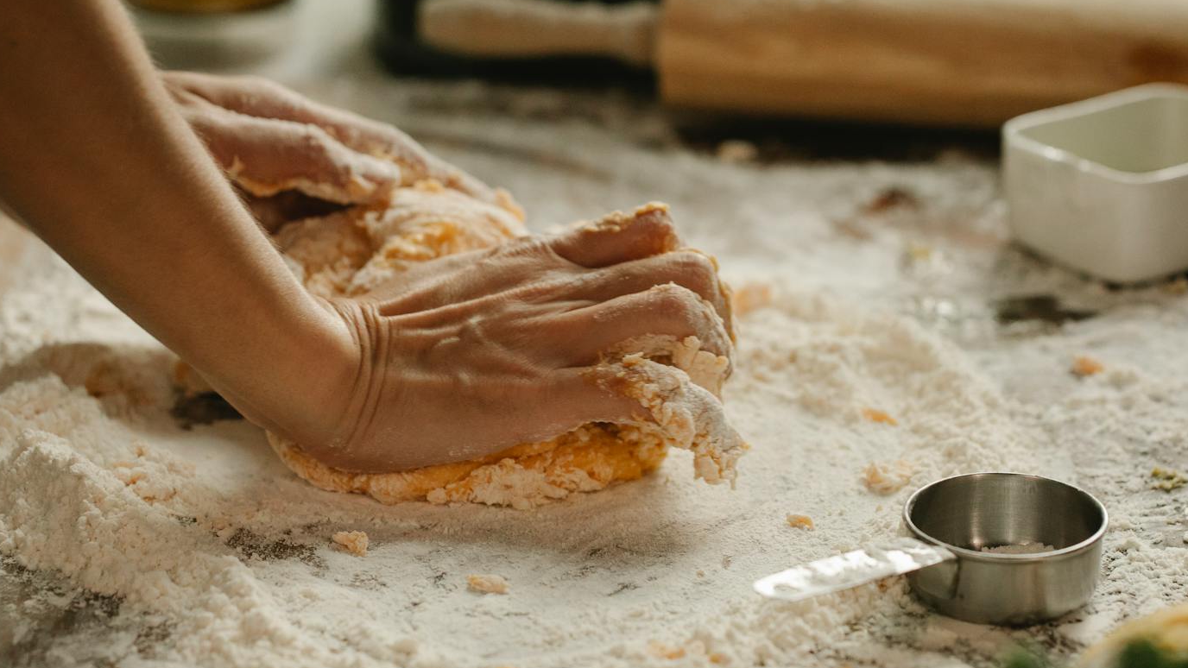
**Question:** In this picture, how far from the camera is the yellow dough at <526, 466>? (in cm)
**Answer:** Roughly 73.3 centimeters from the viewpoint.

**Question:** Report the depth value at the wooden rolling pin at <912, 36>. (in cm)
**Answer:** Maybe 103.7 centimeters.

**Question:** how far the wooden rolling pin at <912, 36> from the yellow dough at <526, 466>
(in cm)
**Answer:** Straight line: 39.7 centimeters.

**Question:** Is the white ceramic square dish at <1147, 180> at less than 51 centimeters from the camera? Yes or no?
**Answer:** no

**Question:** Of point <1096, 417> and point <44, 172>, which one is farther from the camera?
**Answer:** Looks like point <1096, 417>.

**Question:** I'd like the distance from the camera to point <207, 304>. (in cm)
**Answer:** Close to 67.2 centimeters.

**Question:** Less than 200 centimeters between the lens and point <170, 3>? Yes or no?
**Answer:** yes

